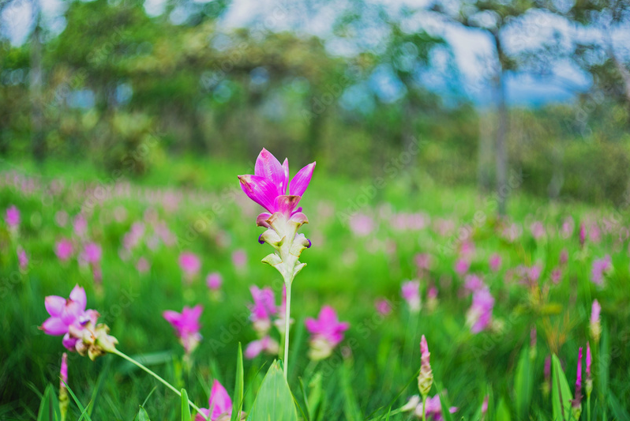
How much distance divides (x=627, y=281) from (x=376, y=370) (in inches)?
64.8

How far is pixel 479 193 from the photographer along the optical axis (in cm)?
968

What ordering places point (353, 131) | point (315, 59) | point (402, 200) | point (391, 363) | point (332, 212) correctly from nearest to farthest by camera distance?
point (391, 363) < point (332, 212) < point (402, 200) < point (315, 59) < point (353, 131)

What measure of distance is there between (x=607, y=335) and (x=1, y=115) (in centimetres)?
582

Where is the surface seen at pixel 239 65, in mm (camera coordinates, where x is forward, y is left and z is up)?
(16264, 2781, 5335)

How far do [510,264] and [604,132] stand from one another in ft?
41.0

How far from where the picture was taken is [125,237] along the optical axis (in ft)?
12.0

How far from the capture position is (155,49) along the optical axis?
1379cm

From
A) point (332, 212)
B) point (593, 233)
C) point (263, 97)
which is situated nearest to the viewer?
point (593, 233)

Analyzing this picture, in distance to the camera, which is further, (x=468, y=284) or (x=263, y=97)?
(x=263, y=97)

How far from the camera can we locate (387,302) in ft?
10.2

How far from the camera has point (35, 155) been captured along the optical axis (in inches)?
239

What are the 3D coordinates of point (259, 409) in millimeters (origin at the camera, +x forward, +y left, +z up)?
(862, 108, -382)

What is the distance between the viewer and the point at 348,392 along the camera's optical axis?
1609 mm

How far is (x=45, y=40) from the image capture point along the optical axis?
20.2 feet

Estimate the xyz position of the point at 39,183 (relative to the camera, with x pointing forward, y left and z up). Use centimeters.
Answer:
(509, 324, 31)

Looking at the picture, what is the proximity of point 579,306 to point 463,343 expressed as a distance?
609 mm

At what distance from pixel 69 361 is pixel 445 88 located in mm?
9617

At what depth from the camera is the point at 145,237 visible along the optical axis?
402cm

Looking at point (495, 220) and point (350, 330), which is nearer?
point (495, 220)

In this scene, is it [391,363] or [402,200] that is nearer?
[391,363]

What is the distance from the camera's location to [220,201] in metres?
6.76

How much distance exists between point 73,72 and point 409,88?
20.4 ft
